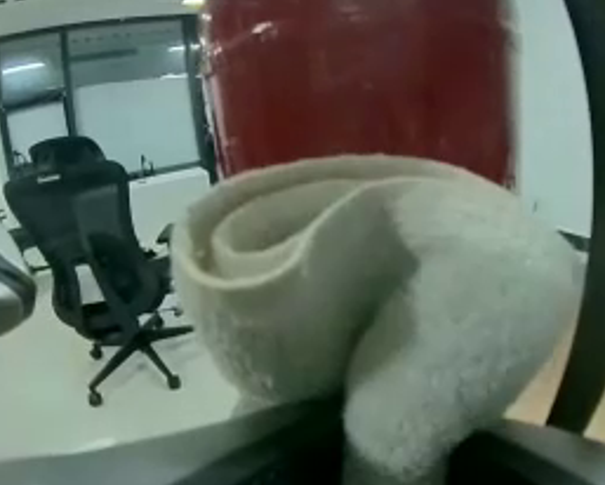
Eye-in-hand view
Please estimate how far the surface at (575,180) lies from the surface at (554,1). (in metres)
1.268 m
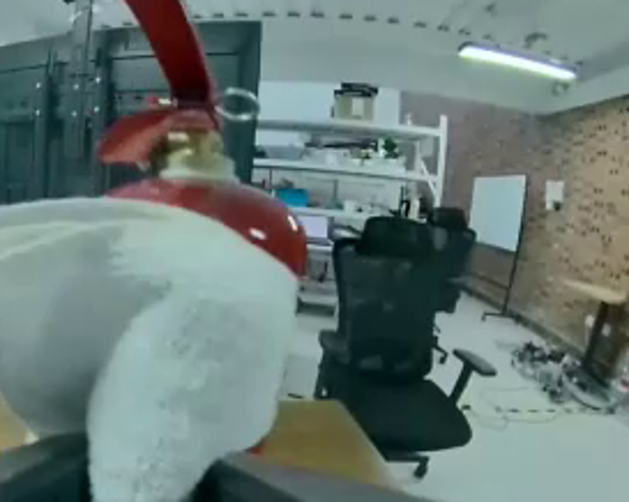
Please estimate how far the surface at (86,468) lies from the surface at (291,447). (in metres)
0.554 m
